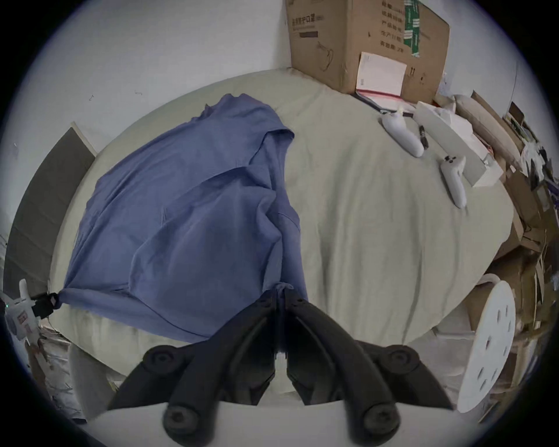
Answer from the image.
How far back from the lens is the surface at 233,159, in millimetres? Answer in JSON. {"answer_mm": 253}
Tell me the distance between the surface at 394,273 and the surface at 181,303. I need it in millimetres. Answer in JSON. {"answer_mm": 238}
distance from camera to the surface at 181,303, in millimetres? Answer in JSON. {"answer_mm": 149}
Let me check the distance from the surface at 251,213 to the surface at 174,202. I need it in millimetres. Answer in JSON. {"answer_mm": 131}
